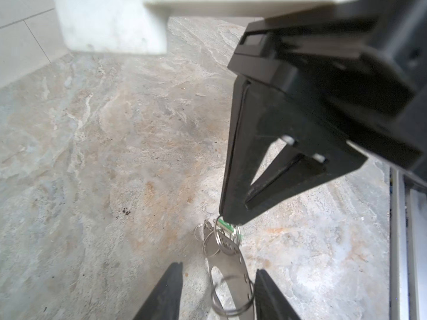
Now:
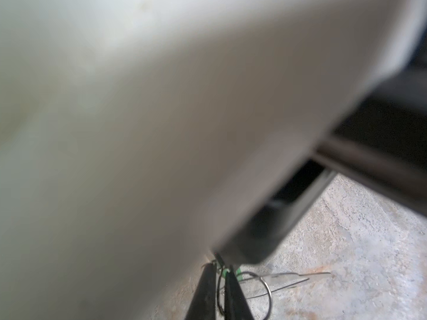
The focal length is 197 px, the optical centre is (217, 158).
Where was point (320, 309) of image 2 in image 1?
[274, 259]
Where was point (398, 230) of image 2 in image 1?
[340, 213]
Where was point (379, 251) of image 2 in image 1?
[325, 225]
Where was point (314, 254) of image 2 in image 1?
[277, 218]
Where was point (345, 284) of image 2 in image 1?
[296, 243]
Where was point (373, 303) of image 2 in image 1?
[314, 260]
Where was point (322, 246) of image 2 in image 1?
[284, 214]
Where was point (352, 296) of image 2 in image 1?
[300, 252]
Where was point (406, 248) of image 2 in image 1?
[344, 226]
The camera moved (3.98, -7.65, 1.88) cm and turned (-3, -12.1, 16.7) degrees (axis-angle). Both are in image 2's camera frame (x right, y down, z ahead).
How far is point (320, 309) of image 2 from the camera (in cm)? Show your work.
Match in image 1: (274, 259)
Lens distortion: small, but non-square pixels can throw off triangulation
Depth: about 20.6 cm
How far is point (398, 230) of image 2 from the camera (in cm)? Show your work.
Match in image 1: (340, 213)
Lens distortion: small, but non-square pixels can throw off triangulation
Depth: about 22.0 cm
